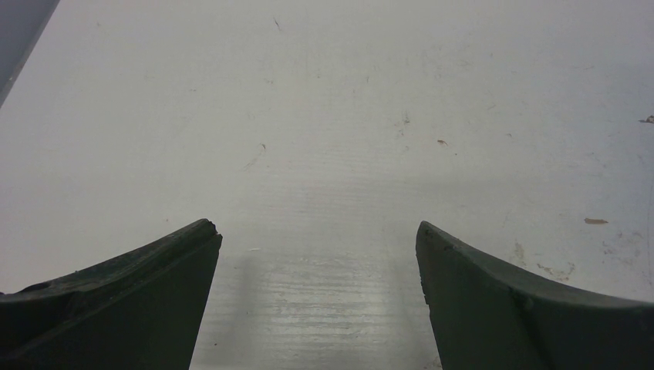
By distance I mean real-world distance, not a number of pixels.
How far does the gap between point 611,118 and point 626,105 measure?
0.02 metres

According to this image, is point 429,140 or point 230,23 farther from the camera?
point 230,23

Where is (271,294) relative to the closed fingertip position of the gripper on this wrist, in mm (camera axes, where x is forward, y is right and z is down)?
(29, -24, 39)

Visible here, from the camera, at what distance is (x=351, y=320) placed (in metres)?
0.17

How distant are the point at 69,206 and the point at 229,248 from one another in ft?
0.34

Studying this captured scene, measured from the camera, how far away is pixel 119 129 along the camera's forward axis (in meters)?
0.23

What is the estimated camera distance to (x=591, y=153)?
0.21 meters

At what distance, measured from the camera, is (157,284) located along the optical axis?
9.3cm

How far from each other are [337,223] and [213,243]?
7.7 centimetres

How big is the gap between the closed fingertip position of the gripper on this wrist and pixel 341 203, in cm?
5.4

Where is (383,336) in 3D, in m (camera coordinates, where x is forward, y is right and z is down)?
(0.169, 0.030, 0.075)

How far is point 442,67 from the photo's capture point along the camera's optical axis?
24.7 cm

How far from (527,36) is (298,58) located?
18.1cm

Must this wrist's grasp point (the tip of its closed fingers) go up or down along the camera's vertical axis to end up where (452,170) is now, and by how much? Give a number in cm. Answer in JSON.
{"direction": "up", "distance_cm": 2.9}

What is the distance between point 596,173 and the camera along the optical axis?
206 mm

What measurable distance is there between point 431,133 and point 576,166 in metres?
0.09

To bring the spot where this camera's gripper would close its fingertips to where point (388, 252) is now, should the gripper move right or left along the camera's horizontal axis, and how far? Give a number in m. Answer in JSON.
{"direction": "right", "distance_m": 0.041}

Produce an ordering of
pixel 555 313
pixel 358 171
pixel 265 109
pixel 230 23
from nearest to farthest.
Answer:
pixel 555 313, pixel 358 171, pixel 265 109, pixel 230 23

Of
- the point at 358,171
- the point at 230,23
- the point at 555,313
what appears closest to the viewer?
the point at 555,313

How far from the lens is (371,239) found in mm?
191

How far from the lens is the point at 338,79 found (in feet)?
0.80

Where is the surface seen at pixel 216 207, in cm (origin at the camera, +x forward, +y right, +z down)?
(20.1, -6.5, 1.1)

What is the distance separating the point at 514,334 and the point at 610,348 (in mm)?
23

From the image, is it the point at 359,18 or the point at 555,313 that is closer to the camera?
the point at 555,313

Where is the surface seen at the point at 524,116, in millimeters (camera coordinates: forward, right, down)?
(227, 137, -50)

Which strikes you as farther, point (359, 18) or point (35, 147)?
point (359, 18)

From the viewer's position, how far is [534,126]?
22.3 cm
